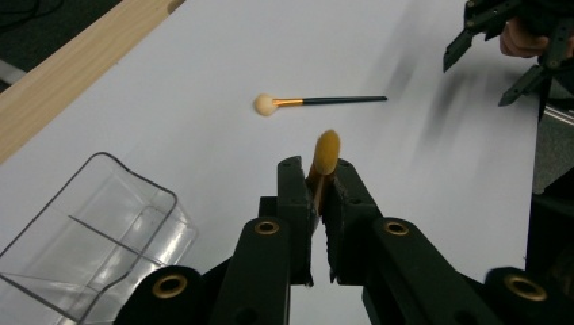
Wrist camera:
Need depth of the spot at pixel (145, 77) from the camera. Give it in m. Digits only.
0.347

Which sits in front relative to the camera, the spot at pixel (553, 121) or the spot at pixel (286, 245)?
spot at pixel (286, 245)

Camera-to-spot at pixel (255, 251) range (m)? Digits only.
0.066

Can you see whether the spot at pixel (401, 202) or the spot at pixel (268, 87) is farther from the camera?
spot at pixel (268, 87)

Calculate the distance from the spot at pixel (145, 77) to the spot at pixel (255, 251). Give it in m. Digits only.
0.345

